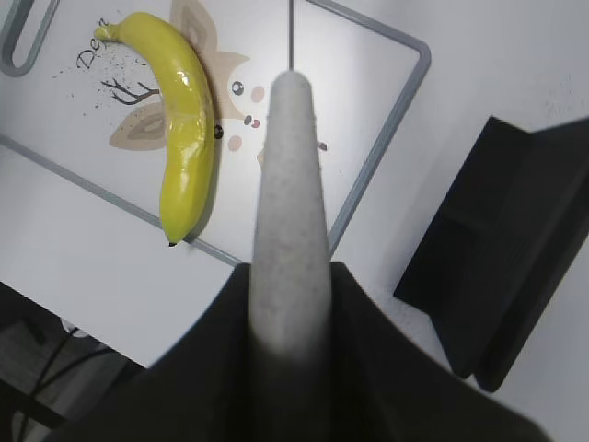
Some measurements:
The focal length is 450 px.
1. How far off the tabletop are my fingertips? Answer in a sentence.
The tool tip's height over the tabletop is 24 centimetres.
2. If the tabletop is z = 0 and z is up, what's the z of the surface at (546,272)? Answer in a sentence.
Measured up from the tabletop, the surface at (546,272) is at 12 centimetres.
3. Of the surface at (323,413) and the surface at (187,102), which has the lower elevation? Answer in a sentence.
The one that's lower is the surface at (187,102).
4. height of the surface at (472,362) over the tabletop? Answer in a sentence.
The surface at (472,362) is 11 centimetres above the tabletop.
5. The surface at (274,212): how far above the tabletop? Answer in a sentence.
Measured up from the tabletop, the surface at (274,212) is at 26 centimetres.
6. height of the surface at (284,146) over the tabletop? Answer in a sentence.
The surface at (284,146) is 24 centimetres above the tabletop.
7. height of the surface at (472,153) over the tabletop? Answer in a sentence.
Relative to the tabletop, the height of the surface at (472,153) is 0 centimetres.
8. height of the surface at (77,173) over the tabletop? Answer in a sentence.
Relative to the tabletop, the height of the surface at (77,173) is 0 centimetres.
